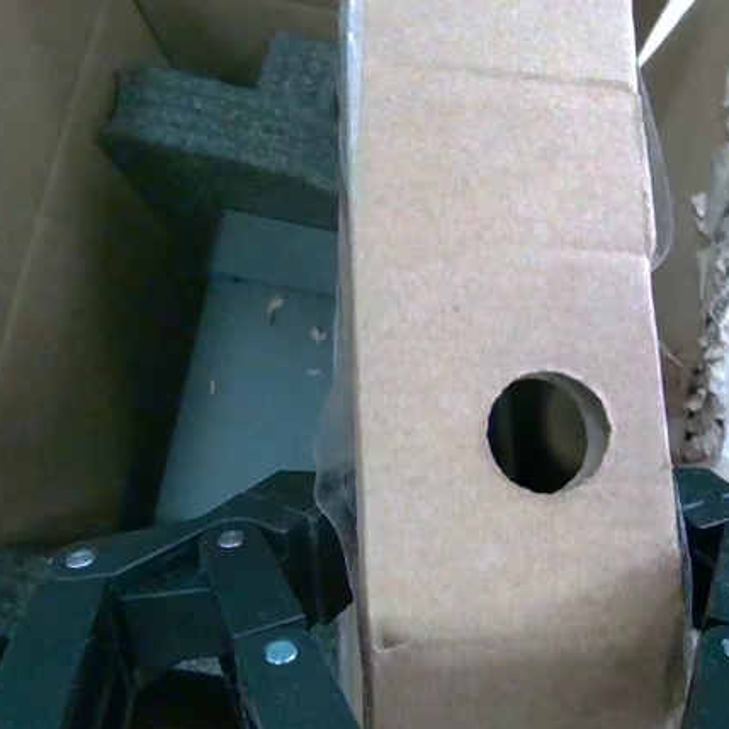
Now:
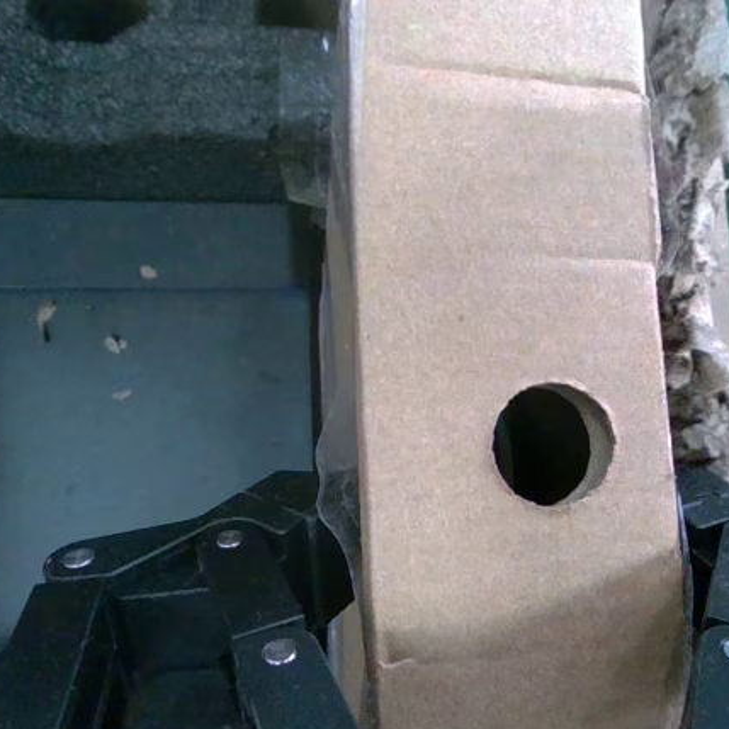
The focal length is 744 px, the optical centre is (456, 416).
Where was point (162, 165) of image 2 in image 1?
hidden
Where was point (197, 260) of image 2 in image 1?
hidden
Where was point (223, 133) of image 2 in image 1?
hidden
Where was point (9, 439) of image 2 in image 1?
[229, 387]
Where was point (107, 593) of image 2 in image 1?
on the gripper
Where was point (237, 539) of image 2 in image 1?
on the gripper
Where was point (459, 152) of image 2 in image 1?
moved
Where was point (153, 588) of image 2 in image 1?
on the gripper
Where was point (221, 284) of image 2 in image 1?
hidden
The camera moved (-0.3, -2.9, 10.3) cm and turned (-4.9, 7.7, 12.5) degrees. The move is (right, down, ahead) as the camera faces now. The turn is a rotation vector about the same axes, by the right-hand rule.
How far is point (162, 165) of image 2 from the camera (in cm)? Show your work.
In image 1: hidden, so can't triangulate
Estimated depth ≈ 29.0 cm
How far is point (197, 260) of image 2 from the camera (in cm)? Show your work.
In image 1: hidden, so can't triangulate
Estimated depth ≈ 34.3 cm
